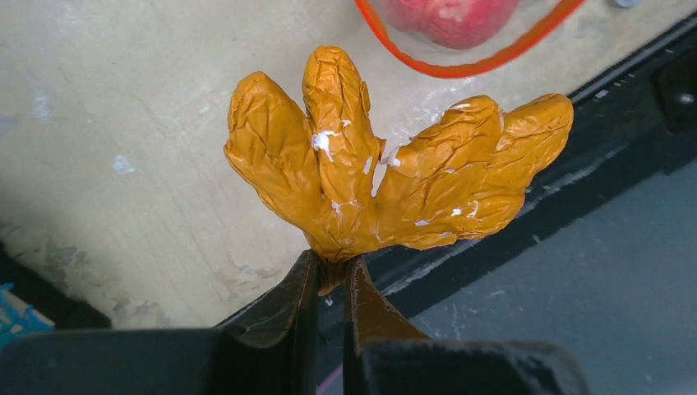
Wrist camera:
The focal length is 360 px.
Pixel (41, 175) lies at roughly 29.9 cm from the camera.
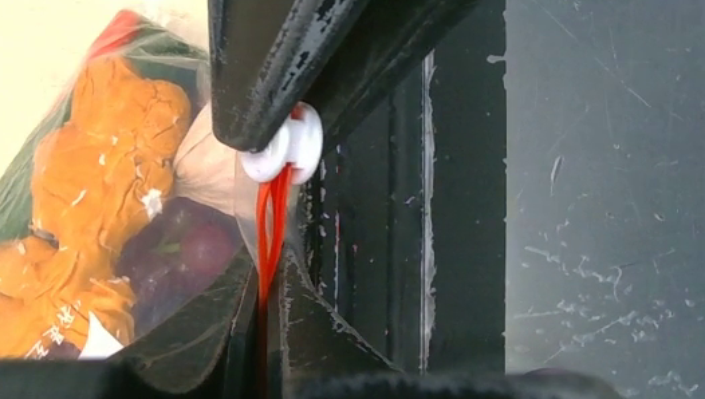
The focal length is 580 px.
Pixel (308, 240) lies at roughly 33.4 cm from the camera.
